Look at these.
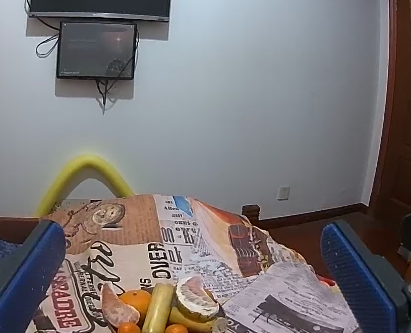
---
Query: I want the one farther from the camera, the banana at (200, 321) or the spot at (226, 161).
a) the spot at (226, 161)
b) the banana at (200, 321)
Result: a)
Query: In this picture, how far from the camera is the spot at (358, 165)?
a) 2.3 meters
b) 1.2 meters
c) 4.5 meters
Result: a)
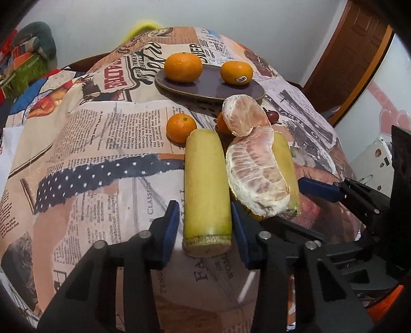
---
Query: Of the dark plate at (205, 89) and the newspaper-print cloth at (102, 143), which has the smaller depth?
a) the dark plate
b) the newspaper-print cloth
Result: b)
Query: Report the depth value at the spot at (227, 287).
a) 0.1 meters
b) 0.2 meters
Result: a)
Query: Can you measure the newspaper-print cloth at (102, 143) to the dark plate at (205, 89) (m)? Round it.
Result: 0.2 meters
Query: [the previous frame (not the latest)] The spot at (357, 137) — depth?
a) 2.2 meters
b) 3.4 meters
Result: a)
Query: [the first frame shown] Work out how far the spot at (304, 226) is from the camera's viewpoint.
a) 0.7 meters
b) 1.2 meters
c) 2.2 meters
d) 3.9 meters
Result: c)
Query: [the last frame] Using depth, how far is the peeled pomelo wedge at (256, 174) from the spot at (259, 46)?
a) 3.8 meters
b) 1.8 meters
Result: b)
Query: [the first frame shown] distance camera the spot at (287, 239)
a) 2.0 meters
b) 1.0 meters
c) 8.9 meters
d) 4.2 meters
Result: a)
